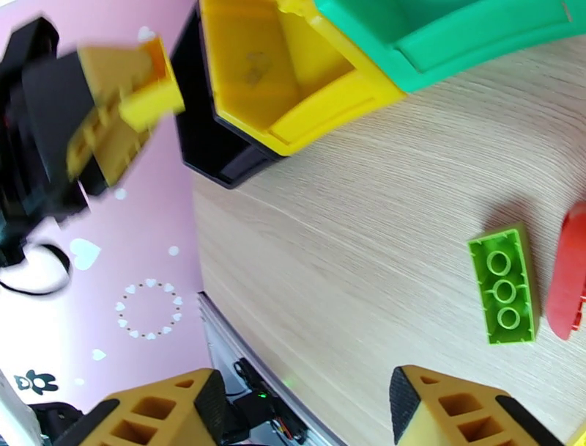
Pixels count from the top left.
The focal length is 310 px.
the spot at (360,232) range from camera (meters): 0.241
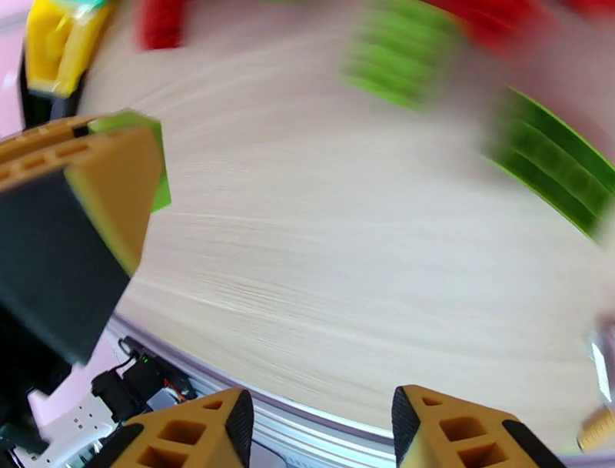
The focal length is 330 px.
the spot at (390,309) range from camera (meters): 0.186
